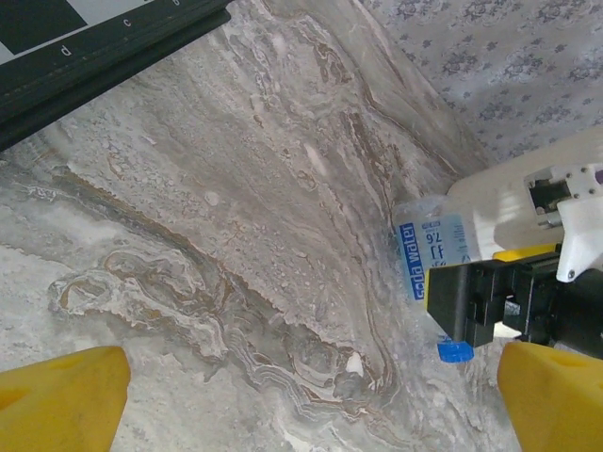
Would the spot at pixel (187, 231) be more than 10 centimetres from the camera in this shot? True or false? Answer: true
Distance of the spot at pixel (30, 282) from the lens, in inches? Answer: 6.9 inches
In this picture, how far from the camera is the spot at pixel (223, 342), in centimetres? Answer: 23.4 centimetres
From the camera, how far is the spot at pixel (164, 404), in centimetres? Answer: 20.2 centimetres
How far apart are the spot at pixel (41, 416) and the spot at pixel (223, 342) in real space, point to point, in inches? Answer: 6.8 inches
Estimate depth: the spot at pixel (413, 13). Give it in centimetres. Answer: 48.9 centimetres
